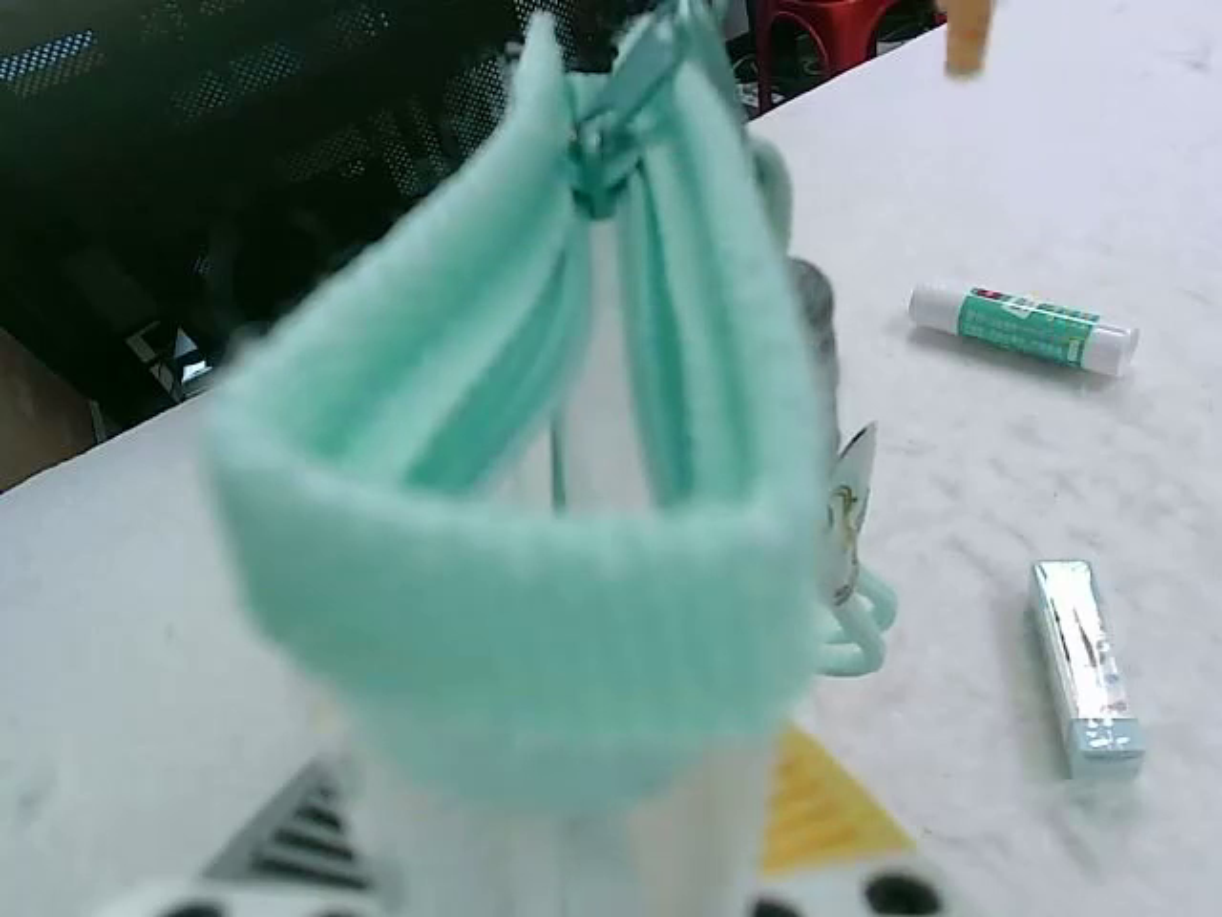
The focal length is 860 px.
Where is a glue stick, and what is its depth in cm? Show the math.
Location: (1022, 325)
Opposite edges: (910, 296), (1132, 354)
Apparent span = √((1132 - 910)² + (354 - 296)²) = 229 px
Real span ≈ 8.2 cm
Distance = focal length × real span / apparent span = 860 × 8.2 / 229 = 30.8 cm
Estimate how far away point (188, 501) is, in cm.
42.2
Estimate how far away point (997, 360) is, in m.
0.33
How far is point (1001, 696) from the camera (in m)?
0.24
